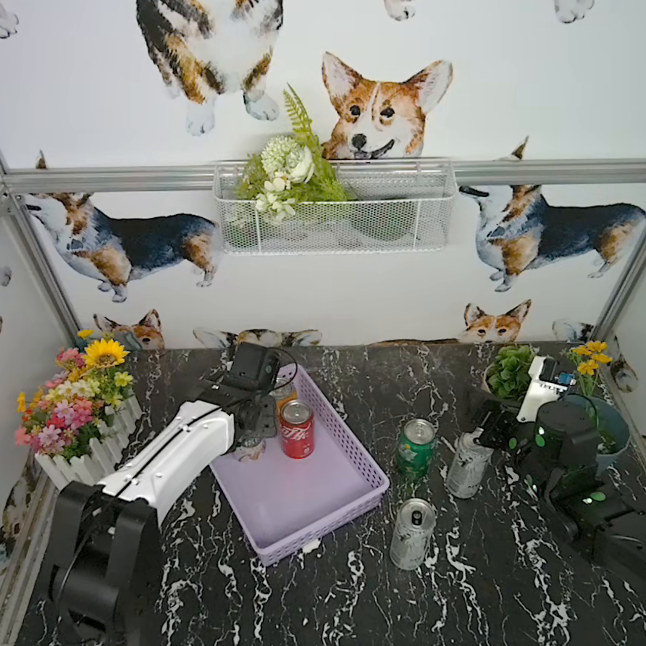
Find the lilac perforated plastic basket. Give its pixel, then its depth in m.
(290, 504), 1.064 m
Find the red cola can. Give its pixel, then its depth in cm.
(298, 416), 97.5 cm
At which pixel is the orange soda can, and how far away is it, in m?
(284, 389), 1.013 m
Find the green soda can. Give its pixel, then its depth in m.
(415, 451), 0.955 m
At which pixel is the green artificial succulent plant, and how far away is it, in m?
(510, 374), 0.998 m
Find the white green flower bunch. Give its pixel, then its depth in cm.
(291, 170), 79.3 cm
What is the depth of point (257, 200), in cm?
83.1
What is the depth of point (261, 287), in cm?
116.3
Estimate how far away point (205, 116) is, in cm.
88.3
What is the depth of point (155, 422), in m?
1.114
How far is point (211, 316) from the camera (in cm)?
120.1
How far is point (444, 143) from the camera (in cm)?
93.7
